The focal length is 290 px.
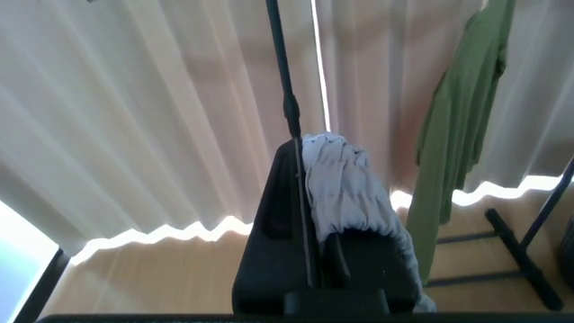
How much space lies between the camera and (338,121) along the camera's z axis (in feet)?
3.259

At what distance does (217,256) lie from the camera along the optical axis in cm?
135.6

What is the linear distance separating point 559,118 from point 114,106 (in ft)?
4.962

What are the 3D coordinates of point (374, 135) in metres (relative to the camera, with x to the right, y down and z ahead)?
(0.309, -0.094, 1.059)

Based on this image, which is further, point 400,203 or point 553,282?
point 400,203

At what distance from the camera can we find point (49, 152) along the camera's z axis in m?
1.076

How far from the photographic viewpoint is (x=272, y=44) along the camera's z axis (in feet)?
2.738

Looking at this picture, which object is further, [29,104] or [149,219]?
[149,219]

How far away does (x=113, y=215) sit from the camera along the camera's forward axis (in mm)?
1352

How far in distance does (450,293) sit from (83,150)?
143.2 centimetres

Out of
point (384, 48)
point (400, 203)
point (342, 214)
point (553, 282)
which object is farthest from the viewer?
point (400, 203)

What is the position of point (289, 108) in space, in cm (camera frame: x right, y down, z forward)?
(0.3, -11.1, 61.8)

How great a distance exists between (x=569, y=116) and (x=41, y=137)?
73.47 inches

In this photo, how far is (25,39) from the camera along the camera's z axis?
31.28 inches

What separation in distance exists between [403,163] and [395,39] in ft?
1.739

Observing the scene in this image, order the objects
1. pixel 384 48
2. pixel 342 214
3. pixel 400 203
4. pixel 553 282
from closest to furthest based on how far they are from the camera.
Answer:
1. pixel 342 214
2. pixel 384 48
3. pixel 553 282
4. pixel 400 203

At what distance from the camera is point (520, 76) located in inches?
36.71

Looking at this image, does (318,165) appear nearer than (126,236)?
Yes

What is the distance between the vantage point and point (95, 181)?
46.57 inches

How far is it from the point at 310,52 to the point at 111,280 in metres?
1.361

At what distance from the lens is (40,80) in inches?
34.44

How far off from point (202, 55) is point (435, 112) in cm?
64.2

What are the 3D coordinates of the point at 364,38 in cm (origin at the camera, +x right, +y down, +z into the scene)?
(21.4, -34.4, 82.5)
